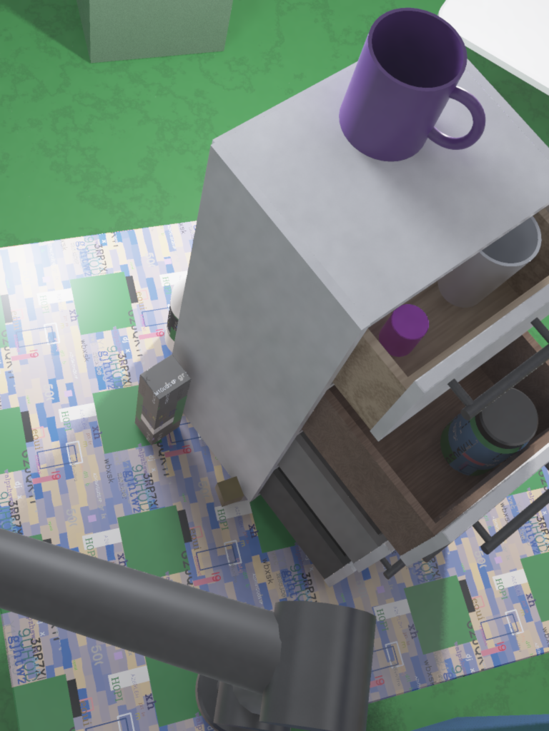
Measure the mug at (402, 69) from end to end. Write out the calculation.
Actual size ≈ 11.4 cm
Endpoints: (392, 10), (418, 151)
Size in pixels = √((418 - 392)² + (151 - 10)²) = 143 px
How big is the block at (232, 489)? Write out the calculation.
Actual size ≈ 3.1 cm
Endpoints: (218, 495), (240, 487)
Size in pixels = √((240 - 218)² + (495 - 487)²) = 23 px
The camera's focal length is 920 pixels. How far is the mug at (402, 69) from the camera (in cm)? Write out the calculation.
Depth = focal length · actual size / size in pixels = 920 · 11.4 / 143 = 73.3 cm
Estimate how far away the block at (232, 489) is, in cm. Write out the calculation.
Depth = focal length · actual size / size in pixels = 920 · 3.1 / 23 = 124.0 cm
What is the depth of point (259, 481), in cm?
113.7
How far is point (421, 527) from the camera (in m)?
0.851
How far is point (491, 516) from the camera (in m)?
1.281
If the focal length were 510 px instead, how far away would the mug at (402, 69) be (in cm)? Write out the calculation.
Depth = focal length · actual size / size in pixels = 510 · 11.4 / 143 = 40.7 cm
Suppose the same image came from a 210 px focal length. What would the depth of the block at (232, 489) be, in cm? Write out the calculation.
Depth = focal length · actual size / size in pixels = 210 · 3.1 / 23 = 28.3 cm
